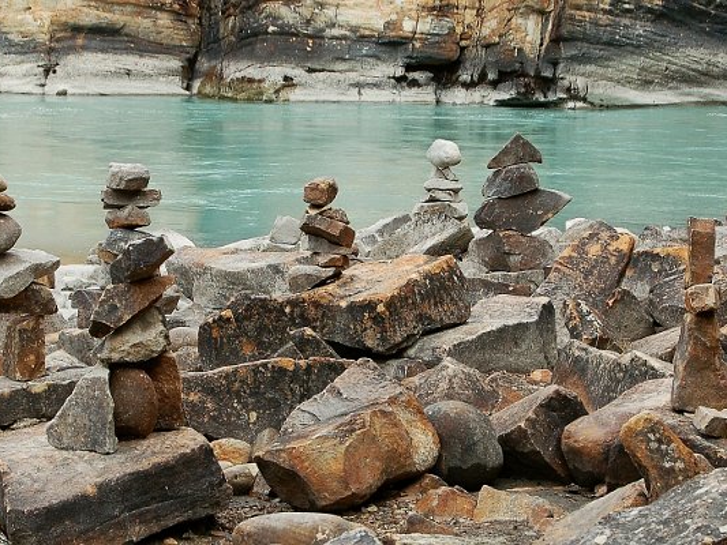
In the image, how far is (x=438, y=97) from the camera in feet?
206

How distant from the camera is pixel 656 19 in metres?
61.8

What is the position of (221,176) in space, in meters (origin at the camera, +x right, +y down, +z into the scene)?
(-3.02, -2.05, 29.10)

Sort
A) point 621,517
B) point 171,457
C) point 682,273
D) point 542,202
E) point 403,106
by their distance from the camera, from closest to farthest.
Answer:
point 621,517 < point 171,457 < point 682,273 < point 542,202 < point 403,106

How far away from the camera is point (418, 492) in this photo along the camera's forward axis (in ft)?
18.7

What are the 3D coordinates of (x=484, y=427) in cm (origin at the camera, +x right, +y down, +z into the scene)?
(53, 68, 597)

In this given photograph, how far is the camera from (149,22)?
2761 inches

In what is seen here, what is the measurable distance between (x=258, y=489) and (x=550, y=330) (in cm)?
281

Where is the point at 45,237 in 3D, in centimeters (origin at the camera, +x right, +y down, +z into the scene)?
(-474, -52, 2042)

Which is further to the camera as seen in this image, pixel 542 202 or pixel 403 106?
pixel 403 106

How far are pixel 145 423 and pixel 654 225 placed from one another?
17.4 metres

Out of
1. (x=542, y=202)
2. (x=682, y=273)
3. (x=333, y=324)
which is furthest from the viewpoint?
(x=542, y=202)

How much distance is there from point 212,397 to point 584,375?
1862mm

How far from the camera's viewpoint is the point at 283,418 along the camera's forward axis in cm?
667

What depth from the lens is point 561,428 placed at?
5.95 metres

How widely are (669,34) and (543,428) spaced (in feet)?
192

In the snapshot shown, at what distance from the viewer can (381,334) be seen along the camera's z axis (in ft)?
25.3

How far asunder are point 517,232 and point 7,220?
19.1 ft

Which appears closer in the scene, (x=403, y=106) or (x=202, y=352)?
(x=202, y=352)

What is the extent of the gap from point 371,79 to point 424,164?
32.7 meters

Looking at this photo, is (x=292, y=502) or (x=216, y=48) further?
(x=216, y=48)

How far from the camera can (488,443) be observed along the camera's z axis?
19.4ft

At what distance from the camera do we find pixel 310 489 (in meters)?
5.45
